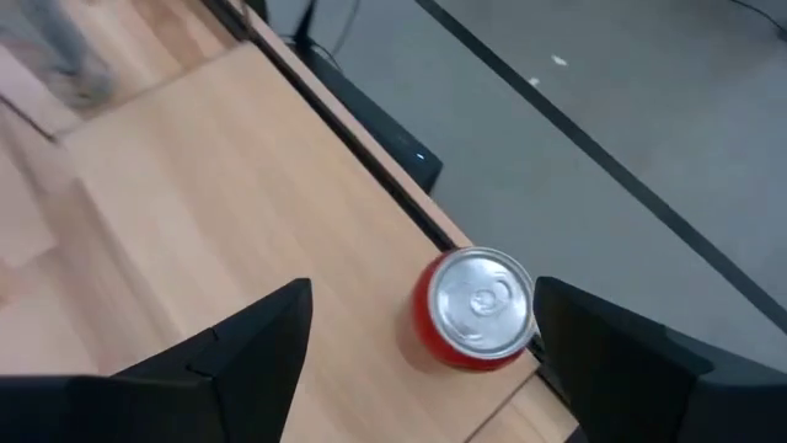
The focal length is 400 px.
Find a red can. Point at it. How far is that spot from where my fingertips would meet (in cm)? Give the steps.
Where the fingertips would meet: pixel (429, 292), depth ≈ 10.9 cm
Red can: pixel (474, 320), depth ≈ 19.1 cm
Ahead = object depth - fingertip depth = 19.1 - 10.9 = 8.2 cm
Right of the fingertips ≈ 2.9 cm
Down from the fingertips ≈ 2.7 cm
Distance = sqrt(ahead^2 + right^2 + down^2) = sqrt(8.2^2 + 2.9^2 + 2.7^2) = 9.1 cm
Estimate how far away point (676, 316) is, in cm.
123.7
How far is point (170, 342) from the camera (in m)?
0.331
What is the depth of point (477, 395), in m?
0.293
